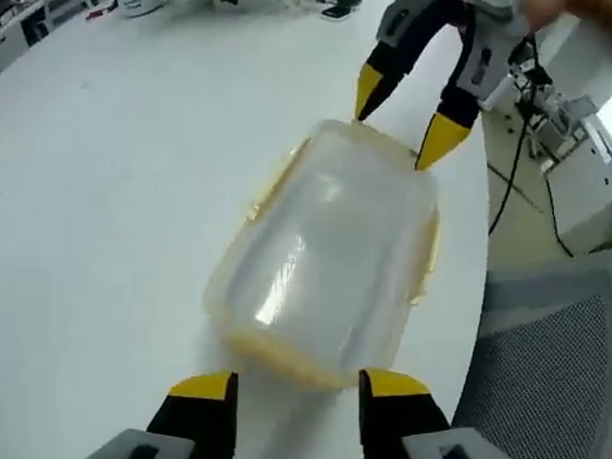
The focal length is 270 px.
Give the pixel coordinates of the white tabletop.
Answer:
[71, 217]

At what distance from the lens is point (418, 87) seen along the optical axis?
0.404m

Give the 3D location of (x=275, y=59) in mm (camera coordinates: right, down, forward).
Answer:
(-46, -255, 351)

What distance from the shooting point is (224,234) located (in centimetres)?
21.8

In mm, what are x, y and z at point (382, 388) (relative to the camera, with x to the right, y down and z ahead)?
(29, 59, 86)

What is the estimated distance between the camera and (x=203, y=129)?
10.41 inches

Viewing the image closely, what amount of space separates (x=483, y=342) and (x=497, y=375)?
0.152 ft

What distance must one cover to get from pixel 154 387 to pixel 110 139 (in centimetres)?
25.7

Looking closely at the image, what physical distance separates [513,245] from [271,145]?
1.772m

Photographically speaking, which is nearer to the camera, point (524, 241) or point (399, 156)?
point (399, 156)

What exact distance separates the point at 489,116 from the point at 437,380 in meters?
2.785

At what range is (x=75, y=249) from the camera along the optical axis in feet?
0.591

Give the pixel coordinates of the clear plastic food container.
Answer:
(328,255)

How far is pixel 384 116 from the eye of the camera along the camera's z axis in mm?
334

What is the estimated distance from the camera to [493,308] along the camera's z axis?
0.806ft

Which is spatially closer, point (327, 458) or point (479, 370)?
point (327, 458)

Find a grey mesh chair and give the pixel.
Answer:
(555, 371)

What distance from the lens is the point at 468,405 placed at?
0.662 feet

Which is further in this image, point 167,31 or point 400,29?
point 167,31

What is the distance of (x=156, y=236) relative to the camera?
0.204 metres
